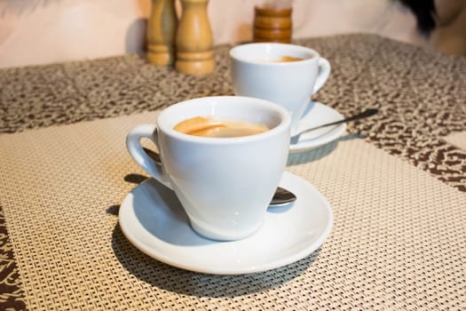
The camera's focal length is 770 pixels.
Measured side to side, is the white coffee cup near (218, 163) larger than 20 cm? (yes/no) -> no
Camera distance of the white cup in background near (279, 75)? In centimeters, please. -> ~64.3 cm
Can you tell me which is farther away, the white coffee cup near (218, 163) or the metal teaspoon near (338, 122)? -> the metal teaspoon
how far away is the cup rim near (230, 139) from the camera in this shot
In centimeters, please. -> ~47.5 cm
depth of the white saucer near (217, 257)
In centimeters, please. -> ~49.2 cm
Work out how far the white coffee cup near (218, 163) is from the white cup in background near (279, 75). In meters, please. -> ~0.186 m
